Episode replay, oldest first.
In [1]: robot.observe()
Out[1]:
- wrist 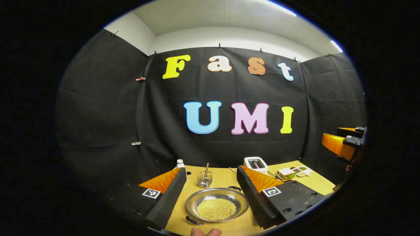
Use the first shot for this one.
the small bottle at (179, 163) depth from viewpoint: 58.0 cm
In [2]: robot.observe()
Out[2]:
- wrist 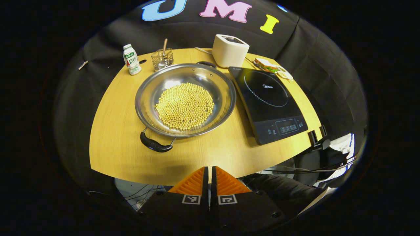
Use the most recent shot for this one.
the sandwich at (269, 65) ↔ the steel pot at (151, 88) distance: 58.8 cm
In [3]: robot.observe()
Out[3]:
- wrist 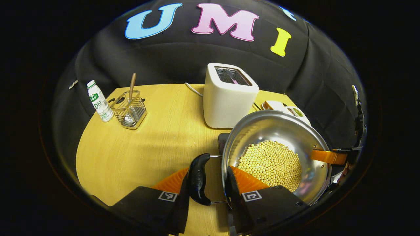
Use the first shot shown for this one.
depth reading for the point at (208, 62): 90.3 cm
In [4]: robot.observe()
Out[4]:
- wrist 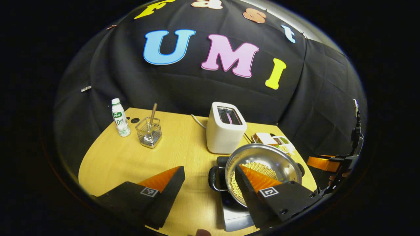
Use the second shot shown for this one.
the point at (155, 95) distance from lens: 30.0 cm
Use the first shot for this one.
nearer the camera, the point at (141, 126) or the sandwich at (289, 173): the sandwich at (289, 173)
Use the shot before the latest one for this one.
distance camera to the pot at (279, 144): 23.0 cm
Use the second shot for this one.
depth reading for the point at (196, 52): 52.7 cm
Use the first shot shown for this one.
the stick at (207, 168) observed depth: 63.7 cm
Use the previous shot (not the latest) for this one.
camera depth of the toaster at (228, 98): 23.0 cm
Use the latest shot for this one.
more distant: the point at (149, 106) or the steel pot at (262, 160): the point at (149, 106)
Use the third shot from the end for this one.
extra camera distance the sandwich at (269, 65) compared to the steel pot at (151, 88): 17.1 cm
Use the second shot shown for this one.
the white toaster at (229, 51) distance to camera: 34.6 cm
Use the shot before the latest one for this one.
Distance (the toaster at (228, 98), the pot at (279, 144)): 18.7 cm
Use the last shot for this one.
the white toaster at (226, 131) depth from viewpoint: 35.1 cm
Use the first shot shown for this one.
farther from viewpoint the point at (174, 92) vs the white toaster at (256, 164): the point at (174, 92)
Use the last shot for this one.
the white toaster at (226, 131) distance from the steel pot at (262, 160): 18.4 cm
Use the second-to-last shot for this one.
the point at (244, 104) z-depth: 24.8 cm
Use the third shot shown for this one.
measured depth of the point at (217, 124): 30.5 cm
